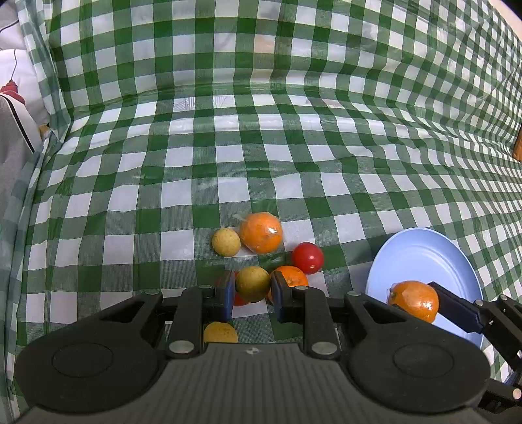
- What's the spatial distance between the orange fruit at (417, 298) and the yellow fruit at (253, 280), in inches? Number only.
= 4.3
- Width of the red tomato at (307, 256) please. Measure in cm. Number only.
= 3.0
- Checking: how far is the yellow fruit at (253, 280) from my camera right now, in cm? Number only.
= 14.1
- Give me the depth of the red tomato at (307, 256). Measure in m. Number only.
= 0.212
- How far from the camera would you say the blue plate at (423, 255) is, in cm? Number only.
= 23.9
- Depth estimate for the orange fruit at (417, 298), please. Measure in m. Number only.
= 0.123
